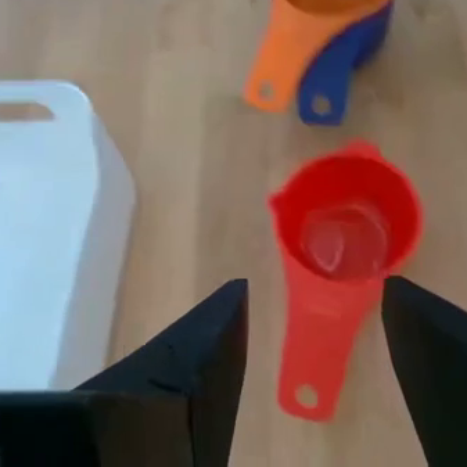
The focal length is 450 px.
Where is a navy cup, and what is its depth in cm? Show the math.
Position in the image: (337, 69)
Edges: (309, 123), (366, 16)
Apparent size = sqrt((366 - 309)^2 + (123 - 16)^2) = 121 px
Physical size ≈ 7.2 cm
Depth = focal length * physical size / apparent size = 450 * 7.2 / 121 = 26.8 cm
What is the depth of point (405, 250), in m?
0.23
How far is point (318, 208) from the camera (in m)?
0.27
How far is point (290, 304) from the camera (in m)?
0.23
